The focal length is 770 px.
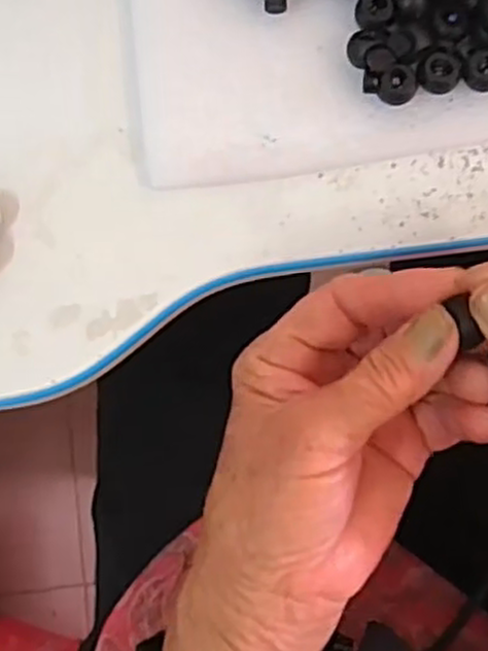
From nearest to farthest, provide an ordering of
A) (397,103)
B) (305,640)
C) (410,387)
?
(410,387), (305,640), (397,103)

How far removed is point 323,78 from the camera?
0.32 meters

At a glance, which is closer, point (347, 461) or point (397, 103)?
point (347, 461)

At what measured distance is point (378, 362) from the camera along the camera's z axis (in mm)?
254

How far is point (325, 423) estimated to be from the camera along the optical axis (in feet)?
0.81

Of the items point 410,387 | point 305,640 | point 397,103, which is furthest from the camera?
point 397,103

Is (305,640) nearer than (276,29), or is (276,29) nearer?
(305,640)

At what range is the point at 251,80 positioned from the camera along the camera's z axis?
323mm

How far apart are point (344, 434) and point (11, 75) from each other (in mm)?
223

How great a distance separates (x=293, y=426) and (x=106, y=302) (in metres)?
0.11

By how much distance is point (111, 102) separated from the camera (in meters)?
0.33

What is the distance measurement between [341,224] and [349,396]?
0.10 metres

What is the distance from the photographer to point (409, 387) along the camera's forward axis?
0.826ft

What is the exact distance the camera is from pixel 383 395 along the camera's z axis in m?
0.25

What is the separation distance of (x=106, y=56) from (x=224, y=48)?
0.05 metres

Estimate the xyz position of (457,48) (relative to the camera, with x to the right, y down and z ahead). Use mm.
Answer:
(90, -116, 311)

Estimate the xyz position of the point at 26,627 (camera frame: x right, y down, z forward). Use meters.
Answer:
(-0.255, 0.352, 0.942)

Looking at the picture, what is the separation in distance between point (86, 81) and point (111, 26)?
27 millimetres

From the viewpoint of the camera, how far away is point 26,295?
0.33 metres

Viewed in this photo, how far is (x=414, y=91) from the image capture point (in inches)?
12.13

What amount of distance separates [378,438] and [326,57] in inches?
6.34

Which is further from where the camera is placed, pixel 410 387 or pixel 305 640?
pixel 305 640

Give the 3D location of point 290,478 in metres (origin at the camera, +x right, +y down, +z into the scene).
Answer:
(0.015, 0.049, 0.250)
